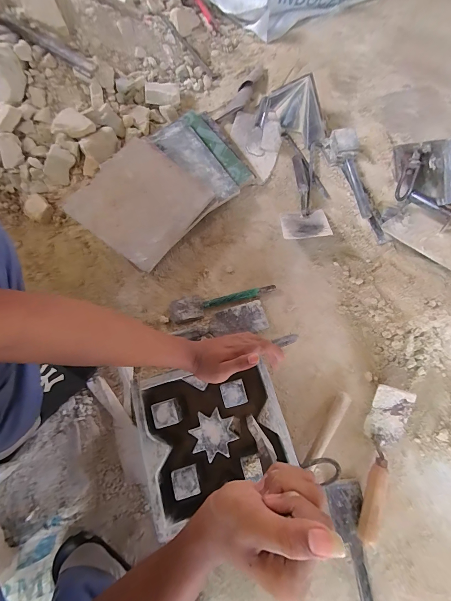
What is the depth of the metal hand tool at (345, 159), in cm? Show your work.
Edge pixels: (346, 128), (379, 244)
Real span parallel to the image plane ≈ 30.4 cm
Apparent span = √((379 − 346)² + (244 − 128)²) = 121 px
Focal length ≈ 290 px
Depth = focal length × real span ÷ apparent span = 290 × 30.4 ÷ 121 = 72.9 cm
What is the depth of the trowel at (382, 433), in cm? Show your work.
Edge pixels: (402, 390), (360, 541)
Real span parallel to the image plane ≈ 28.9 cm
Apparent span = √((402 − 360)² + (541 − 390)²) = 157 px
Depth = focal length × real span ÷ apparent span = 290 × 28.9 ÷ 157 = 53.4 cm
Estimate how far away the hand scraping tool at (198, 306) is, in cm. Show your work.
Edge pixels: (169, 314), (275, 288)
Real span parallel to the image plane ≈ 25.1 cm
Apparent span = √((275 − 169)² + (314 − 288)²) = 109 px
Depth = focal length × real span ÷ apparent span = 290 × 25.1 ÷ 109 = 66.8 cm
